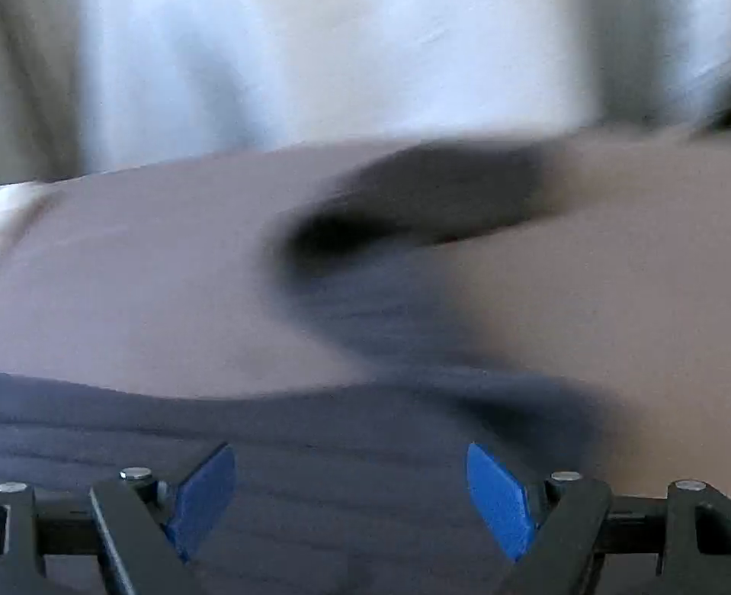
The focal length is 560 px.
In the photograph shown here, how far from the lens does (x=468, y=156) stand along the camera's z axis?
0.46 metres

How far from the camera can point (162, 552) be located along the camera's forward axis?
0.07 metres

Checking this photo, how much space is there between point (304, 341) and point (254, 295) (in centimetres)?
7.6

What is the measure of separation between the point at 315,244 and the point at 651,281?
252 mm

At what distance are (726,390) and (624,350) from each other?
7.0 centimetres

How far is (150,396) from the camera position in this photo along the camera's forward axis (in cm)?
34.2

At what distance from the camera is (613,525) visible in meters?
0.08

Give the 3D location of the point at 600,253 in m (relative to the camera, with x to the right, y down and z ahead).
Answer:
(0.174, -0.033, 0.394)

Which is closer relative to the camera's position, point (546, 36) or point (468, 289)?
point (468, 289)

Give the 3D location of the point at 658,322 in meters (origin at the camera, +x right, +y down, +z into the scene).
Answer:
(0.189, 0.015, 0.330)

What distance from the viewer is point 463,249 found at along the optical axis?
424mm

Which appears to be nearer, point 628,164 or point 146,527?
point 146,527

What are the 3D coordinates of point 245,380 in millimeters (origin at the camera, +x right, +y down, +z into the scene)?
(-78, 54, 364)

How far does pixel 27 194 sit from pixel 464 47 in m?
0.66

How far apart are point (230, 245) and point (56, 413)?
22.6cm

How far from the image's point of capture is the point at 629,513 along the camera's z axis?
81mm

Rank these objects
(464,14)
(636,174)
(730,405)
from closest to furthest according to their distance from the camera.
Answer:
(730,405)
(636,174)
(464,14)

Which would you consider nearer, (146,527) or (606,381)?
(146,527)

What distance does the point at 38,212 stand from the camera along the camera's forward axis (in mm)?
677

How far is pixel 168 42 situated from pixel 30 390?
2.010 ft

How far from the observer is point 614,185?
0.46 metres

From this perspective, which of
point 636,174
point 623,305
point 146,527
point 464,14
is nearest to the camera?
point 146,527

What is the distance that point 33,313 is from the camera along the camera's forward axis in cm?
48.4
